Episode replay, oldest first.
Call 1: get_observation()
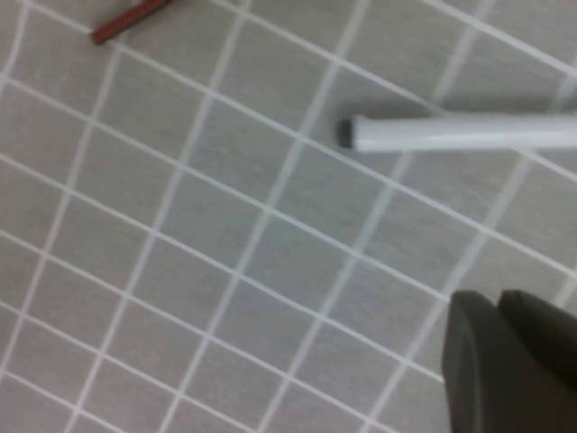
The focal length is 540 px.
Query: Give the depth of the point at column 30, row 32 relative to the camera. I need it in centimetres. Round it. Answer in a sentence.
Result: It's roughly 28 centimeters from the lens.
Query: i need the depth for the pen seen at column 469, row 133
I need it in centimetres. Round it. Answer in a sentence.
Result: I'd estimate 24 centimeters.
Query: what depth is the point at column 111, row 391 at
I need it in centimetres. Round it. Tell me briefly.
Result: Maybe 31 centimeters.
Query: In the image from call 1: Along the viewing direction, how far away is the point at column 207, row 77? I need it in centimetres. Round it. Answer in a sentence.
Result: The camera is 27 centimeters from the point at column 207, row 77.
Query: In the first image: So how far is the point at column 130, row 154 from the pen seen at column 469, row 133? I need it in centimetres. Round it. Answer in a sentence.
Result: They're about 17 centimeters apart.
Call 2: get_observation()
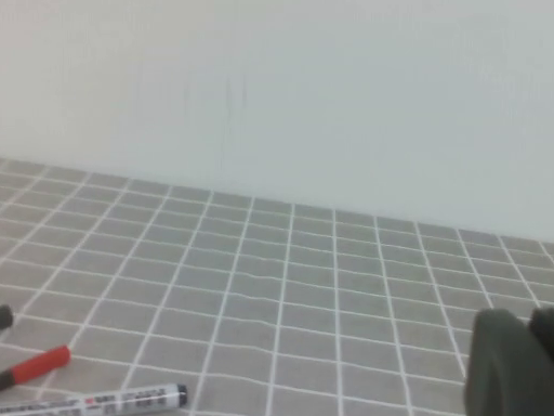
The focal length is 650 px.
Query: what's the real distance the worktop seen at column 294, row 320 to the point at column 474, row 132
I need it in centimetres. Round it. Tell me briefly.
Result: Straight line: 33 centimeters.
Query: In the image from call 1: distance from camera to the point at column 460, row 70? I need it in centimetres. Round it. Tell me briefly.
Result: About 25 centimeters.
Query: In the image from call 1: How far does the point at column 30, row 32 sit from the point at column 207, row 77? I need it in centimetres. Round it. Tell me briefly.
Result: About 9 centimeters.
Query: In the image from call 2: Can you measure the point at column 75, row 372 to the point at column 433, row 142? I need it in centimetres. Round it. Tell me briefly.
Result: About 46 centimeters.
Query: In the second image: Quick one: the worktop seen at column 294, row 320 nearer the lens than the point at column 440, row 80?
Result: yes
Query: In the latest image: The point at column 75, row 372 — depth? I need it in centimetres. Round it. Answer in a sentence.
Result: It's 43 centimeters away.
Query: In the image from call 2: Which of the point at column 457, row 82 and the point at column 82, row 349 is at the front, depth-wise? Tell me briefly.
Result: Going with the point at column 82, row 349.
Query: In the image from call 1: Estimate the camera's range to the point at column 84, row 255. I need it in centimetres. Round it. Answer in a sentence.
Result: The camera is 30 centimeters from the point at column 84, row 255.
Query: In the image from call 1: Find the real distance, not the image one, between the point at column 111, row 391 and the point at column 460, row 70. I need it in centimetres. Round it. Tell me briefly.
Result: Around 25 centimeters.
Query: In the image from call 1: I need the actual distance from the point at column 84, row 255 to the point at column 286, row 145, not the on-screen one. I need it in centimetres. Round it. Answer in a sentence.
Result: That's roughly 13 centimeters.
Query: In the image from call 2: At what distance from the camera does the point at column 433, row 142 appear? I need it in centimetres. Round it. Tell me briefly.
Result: 73 centimeters, roughly.
